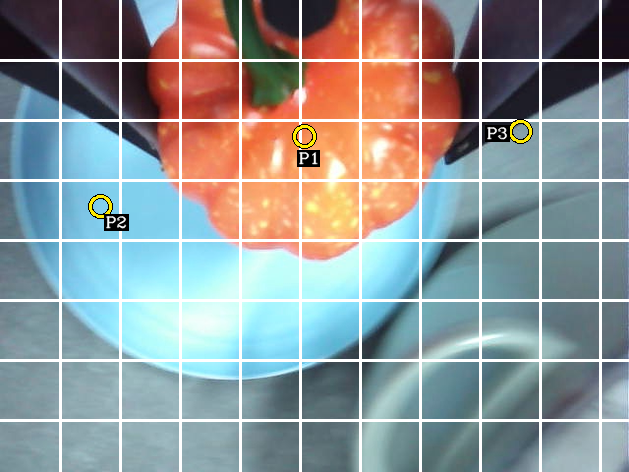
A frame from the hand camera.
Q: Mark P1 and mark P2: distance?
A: 17.1 cm
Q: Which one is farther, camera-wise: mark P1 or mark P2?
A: Mark P2
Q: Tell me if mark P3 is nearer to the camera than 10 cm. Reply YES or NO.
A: NO
